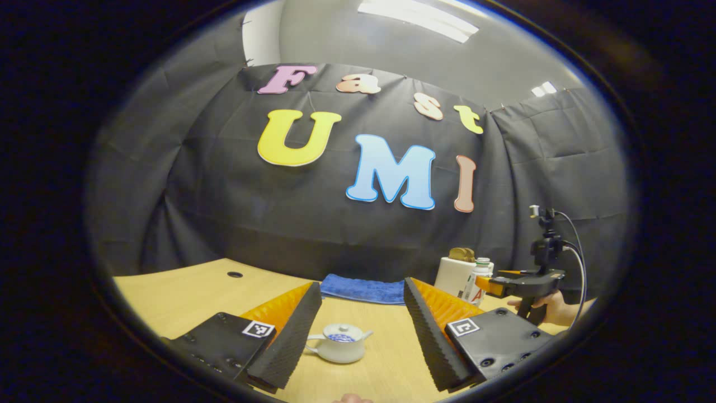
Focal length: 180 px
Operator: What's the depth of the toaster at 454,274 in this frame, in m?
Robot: 0.57 m.
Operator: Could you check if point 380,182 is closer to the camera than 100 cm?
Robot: Yep.
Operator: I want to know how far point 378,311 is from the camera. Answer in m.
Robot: 0.44 m.
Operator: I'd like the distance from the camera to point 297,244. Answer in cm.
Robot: 64 cm.
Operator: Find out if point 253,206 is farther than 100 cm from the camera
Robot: Nope.
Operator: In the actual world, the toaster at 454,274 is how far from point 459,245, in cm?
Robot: 21 cm.
